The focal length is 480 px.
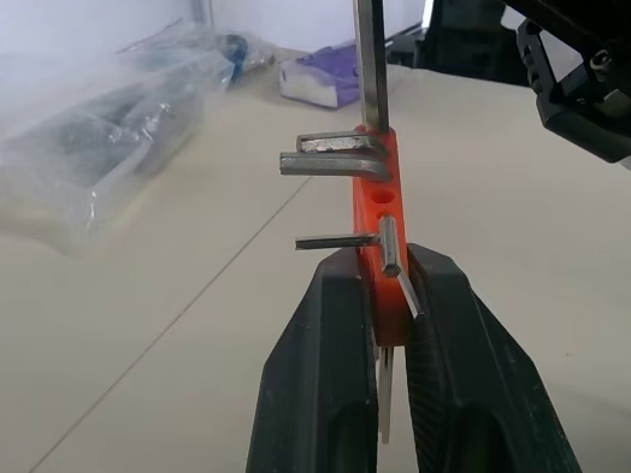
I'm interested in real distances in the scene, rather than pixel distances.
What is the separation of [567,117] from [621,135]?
0.012m

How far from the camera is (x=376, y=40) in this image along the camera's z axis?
81mm

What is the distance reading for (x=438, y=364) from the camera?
64mm

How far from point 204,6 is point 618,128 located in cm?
103.3

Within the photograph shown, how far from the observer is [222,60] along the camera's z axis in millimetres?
524

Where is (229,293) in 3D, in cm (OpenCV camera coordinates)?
(-5.7, 3.8, 32.4)

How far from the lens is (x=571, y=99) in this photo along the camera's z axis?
10.4 cm

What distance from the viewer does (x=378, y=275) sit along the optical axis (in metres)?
0.079

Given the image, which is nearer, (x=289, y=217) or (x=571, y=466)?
(x=571, y=466)

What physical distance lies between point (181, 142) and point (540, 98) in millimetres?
414

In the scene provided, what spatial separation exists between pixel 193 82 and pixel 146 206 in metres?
0.161

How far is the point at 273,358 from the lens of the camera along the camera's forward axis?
0.068m

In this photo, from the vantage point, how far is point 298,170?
3.48 inches

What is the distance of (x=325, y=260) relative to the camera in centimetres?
8.8

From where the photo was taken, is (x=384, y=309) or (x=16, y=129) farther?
(x=16, y=129)

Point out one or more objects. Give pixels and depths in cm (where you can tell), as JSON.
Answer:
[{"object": "holder", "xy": [378, 200], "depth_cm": 9.2}, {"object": "key", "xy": [366, 25]}]

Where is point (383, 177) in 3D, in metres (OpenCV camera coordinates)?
(0.013, -0.011, 0.089)

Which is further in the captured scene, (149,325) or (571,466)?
(149,325)
